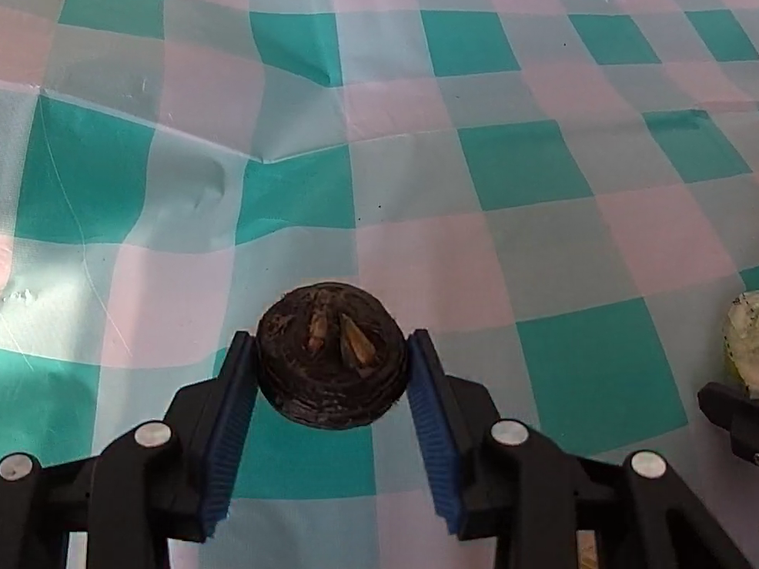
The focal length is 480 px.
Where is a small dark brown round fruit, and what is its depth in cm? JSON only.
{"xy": [332, 353], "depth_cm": 10.5}
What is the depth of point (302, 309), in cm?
11.5
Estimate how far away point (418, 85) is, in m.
0.27
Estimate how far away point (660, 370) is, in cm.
13.8
